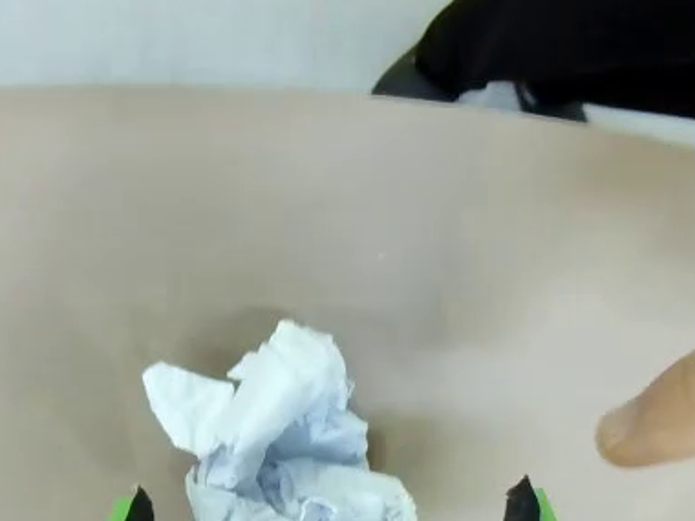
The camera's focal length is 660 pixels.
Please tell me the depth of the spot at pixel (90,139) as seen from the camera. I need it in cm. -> 15 cm.
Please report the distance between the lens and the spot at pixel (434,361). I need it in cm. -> 17 cm.
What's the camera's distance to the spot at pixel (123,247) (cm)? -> 15 cm.
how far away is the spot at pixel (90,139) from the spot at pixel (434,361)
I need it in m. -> 0.10 m.
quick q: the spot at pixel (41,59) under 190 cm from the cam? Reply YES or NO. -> YES.
